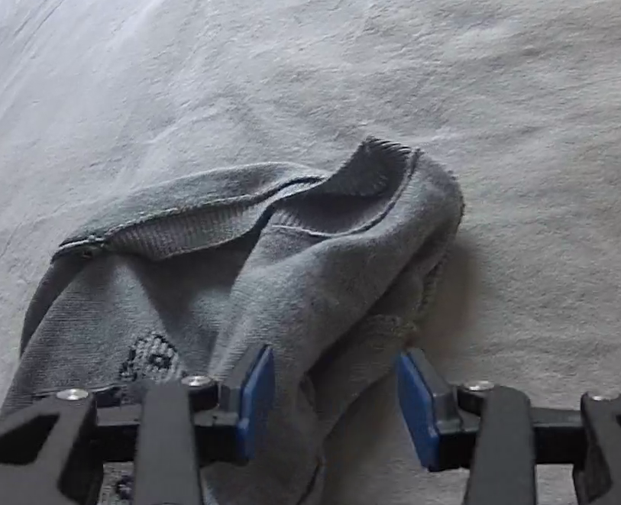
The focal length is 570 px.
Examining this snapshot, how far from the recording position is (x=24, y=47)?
0.718 m

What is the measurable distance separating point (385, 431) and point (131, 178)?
0.858ft

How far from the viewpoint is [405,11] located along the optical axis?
1.161ft

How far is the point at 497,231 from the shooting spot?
0.232 meters

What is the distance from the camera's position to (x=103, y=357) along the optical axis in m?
0.255

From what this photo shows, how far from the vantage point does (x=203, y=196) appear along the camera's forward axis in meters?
0.293

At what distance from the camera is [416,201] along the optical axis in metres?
0.202

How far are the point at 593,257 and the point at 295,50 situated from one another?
259mm

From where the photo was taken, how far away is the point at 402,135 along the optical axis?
29.0 cm

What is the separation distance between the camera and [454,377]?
20.7cm

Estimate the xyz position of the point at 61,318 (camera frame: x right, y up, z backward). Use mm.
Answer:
(-131, -35, -276)

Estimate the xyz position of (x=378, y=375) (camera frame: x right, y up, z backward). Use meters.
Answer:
(0.023, -0.043, -0.194)

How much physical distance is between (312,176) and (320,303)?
0.339ft

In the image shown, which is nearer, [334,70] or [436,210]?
[436,210]

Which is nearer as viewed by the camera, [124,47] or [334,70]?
[334,70]

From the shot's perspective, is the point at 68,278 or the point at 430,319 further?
the point at 68,278

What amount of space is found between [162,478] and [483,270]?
7.21 inches
